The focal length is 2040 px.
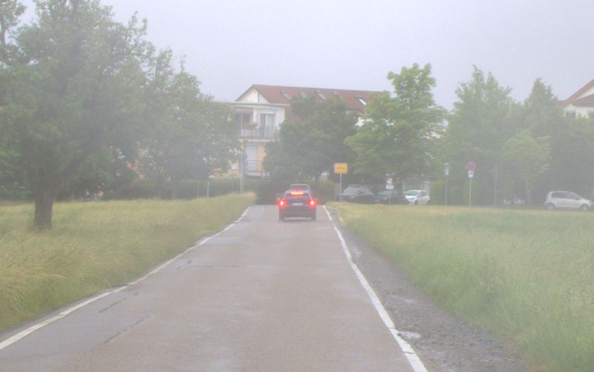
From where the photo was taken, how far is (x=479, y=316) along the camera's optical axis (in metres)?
26.1

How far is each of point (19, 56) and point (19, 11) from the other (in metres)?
3.30

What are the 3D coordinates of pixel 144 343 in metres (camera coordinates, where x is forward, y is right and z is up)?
(21.19, -1.58, -1.62)

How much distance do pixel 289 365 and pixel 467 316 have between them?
9.03 m

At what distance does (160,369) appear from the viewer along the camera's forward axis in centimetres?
1818

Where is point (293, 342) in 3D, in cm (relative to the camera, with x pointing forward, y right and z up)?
(2135, -4, -163)

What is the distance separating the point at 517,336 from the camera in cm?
2269

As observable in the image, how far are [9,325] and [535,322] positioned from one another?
6537mm

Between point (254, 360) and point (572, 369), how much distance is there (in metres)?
3.00

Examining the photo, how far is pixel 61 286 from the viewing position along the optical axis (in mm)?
27348

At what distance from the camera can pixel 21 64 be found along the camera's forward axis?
2386 inches

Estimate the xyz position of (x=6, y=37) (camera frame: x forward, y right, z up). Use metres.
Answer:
(64.33, -9.09, 4.62)

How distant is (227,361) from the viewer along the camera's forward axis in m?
18.9

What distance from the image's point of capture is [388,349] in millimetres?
20986

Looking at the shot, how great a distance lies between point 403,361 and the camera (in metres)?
19.5

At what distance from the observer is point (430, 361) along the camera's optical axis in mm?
19592
